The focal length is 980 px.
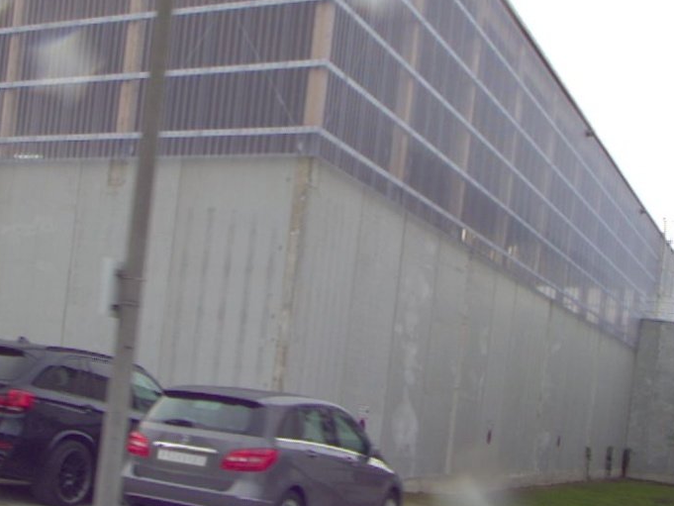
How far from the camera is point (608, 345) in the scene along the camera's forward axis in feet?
148

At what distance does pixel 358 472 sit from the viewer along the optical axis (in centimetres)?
1057

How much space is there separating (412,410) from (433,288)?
297cm

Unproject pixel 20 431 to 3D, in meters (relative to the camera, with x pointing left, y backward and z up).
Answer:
(3.28, -9.74, -1.76)

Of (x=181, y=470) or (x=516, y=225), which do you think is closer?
(x=181, y=470)

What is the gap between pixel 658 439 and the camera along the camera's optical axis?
51107 millimetres

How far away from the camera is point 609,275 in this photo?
44.1 metres

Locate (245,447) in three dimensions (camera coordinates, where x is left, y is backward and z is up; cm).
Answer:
(85, -893, -173)

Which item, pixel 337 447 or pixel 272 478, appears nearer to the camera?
pixel 272 478

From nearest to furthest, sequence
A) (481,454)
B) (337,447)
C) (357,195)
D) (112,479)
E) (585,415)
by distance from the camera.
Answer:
1. (112,479)
2. (337,447)
3. (357,195)
4. (481,454)
5. (585,415)

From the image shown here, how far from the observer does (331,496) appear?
9.85m

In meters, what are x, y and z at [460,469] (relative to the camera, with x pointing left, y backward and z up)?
(-3.45, -27.21, -5.83)

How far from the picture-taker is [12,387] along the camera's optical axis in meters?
9.83

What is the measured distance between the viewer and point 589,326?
41404mm

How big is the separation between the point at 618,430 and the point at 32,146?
3617 centimetres

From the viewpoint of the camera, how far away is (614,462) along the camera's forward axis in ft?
155

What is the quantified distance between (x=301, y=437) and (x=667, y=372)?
45.5 m

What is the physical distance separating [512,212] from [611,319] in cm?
1706

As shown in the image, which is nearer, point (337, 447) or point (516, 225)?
point (337, 447)

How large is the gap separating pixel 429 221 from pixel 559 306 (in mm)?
14297

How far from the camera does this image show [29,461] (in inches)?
379

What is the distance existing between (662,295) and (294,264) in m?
42.1

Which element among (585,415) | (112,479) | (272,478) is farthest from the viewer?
(585,415)
